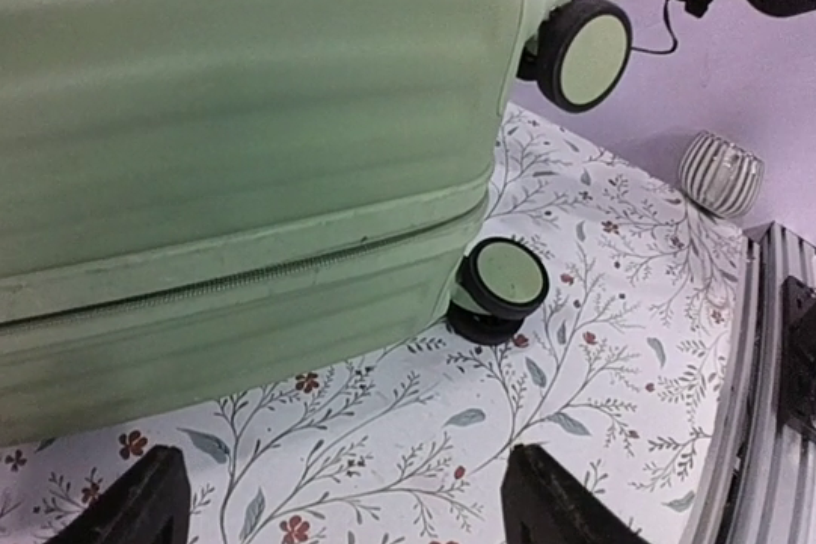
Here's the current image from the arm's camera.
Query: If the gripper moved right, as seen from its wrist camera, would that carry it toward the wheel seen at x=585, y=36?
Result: yes
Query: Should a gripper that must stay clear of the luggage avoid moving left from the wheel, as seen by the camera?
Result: yes
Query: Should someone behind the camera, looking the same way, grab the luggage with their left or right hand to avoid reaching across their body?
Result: left
